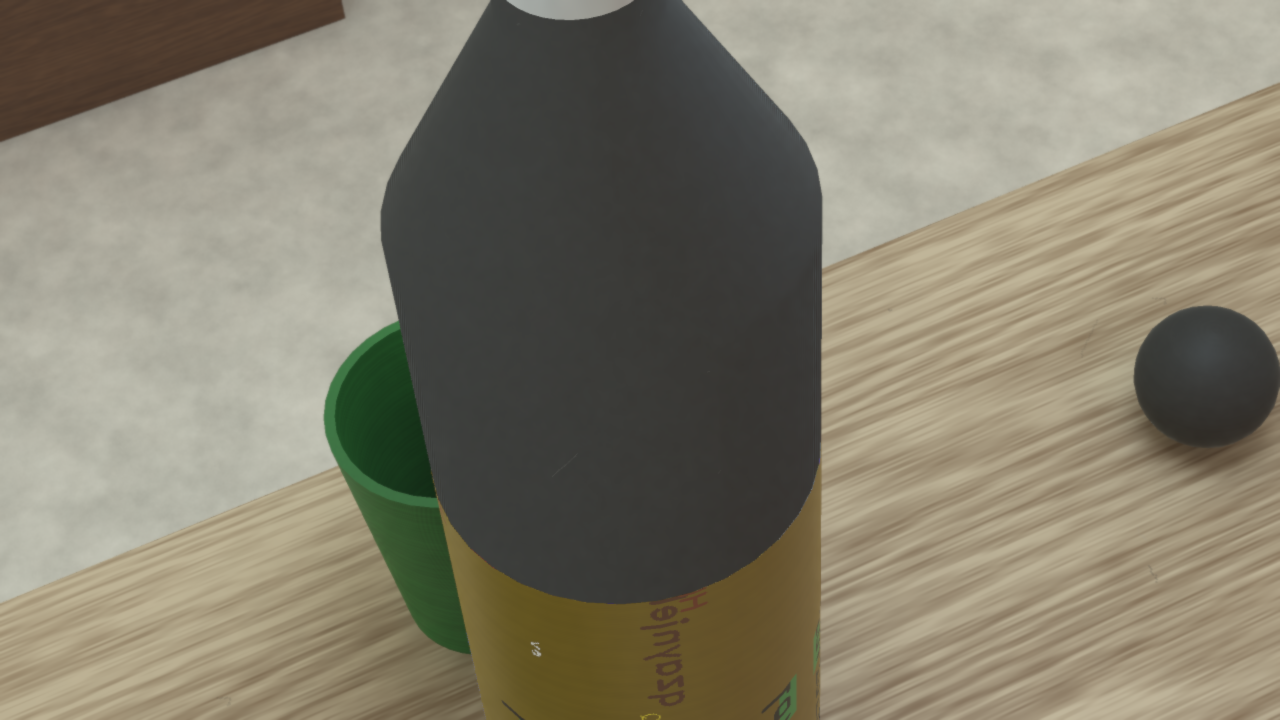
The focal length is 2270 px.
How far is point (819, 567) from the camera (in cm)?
53.6
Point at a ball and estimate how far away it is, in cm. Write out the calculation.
Pixel: (1207, 376)
Edges: (1207, 306), (1207, 447)
Apparent size = 447 - 306 = 141 px
Actual size ≈ 4.2 cm
Depth = focal length * actual size / apparent size = 2270 * 4.2 / 141 = 67.6 cm
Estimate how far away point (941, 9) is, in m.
2.173
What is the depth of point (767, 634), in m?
0.515
